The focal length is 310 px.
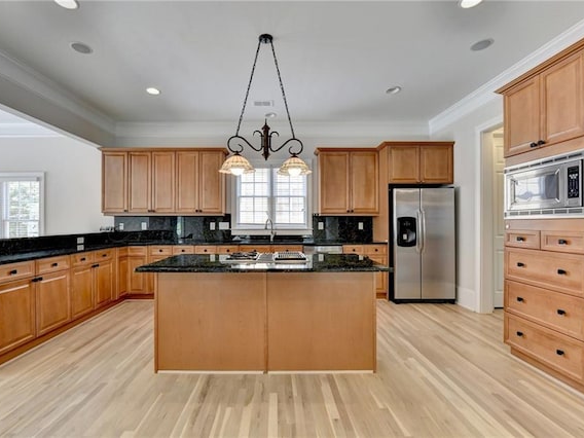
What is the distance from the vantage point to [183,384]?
2316 millimetres

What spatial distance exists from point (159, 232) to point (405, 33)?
4.55 meters

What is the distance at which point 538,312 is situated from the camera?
256 centimetres

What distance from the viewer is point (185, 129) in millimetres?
5277

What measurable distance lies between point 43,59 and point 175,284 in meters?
2.74

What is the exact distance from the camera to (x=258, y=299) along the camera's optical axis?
250 cm

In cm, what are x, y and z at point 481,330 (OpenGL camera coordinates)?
(210, -124, -353)

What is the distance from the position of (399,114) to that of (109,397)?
5.08 meters

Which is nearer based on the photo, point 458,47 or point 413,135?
point 458,47

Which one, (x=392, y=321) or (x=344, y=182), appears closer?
(x=392, y=321)

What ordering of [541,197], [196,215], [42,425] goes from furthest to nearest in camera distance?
[196,215] → [541,197] → [42,425]

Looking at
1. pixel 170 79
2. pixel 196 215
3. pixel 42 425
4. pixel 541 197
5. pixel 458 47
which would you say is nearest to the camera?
pixel 42 425

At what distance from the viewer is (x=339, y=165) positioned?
16.7 feet

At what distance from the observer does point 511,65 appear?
3388 mm

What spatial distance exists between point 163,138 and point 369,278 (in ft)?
14.5

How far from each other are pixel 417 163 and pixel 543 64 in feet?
7.66

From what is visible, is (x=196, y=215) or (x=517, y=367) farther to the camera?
(x=196, y=215)

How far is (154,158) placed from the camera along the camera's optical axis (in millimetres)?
4919

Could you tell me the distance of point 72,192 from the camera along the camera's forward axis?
5.43 meters

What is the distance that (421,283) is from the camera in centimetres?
465

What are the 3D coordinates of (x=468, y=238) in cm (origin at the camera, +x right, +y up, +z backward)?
(245, -27, -441)

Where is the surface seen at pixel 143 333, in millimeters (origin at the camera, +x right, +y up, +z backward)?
(-1630, -1255, -3333)

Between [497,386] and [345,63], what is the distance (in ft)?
10.4
